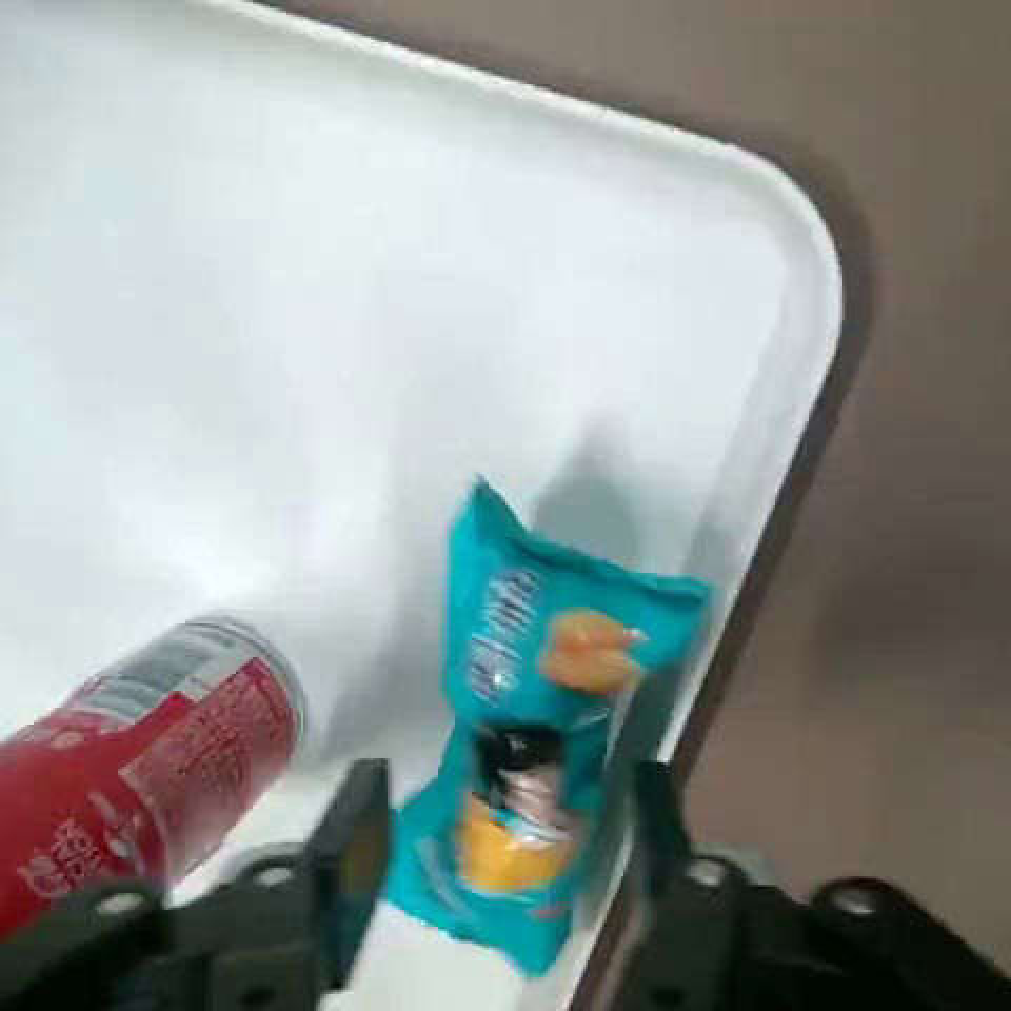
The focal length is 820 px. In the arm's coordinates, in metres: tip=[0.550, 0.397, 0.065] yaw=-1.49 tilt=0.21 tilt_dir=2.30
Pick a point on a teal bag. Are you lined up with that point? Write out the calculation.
Teal bag: at (552, 632)
Where the gripper would land: (528, 757)
Gap right in the picture: about 0.004 m
Gap up in the picture: about 0.026 m
Picture right, in the arm's axes = (cos(yaw), sin(yaw)) = (cos(-1.49), sin(-1.49)) = (0.081, -0.997)
Picture up, in the arm's axes = (-sin(yaw), cos(yaw)) = (0.997, 0.081)
Move = gap right * picture right + gap up * picture up = 0.004 * (0.081, -0.997) + 0.026 * (0.997, 0.081) = (0.026, -0.002) m
Target = tip + move = (0.550, 0.397) + (0.026, -0.002) = (0.576, 0.395) m
Length of the move = sqrt(0.026^2 + (-0.002)^2) = 0.026 m
Lined up (within 0.02 m)? 0.026 >= 0.02, so no
